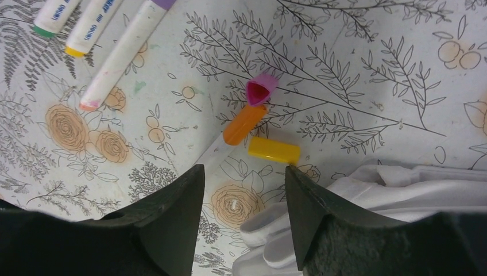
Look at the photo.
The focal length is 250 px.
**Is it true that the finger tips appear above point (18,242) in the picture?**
Yes.

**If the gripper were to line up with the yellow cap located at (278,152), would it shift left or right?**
Right!

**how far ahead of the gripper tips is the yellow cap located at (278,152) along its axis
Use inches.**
Looks like 0.3 inches.

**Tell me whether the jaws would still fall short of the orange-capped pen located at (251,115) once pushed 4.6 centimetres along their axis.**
no

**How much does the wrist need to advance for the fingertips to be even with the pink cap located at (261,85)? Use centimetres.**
Around 1.5 centimetres forward.

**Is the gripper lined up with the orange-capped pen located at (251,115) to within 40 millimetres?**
yes

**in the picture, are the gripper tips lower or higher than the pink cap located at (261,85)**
In the picture, the gripper tips appear lower than the pink cap located at (261,85).

